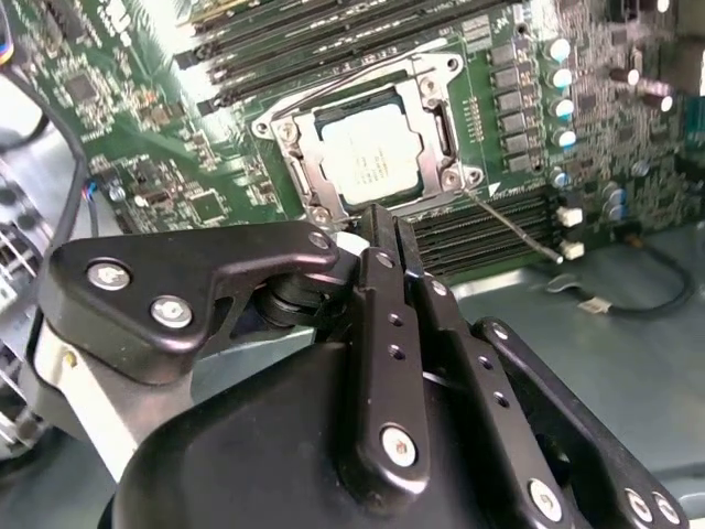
Estimate the true distance between pixel [380, 429] and pixel [398, 367]. (Unit: centimeters) 1.6 cm
Check whether the distance from the camera to pixel [626, 182] is below 50 cm. yep
What's the range from the camera to pixel [531, 61] (centimeters)? 19.5 cm
Report the depth difference of pixel [225, 15] with respect to pixel [380, 429]. (Unit: centimeters) 12.2 cm
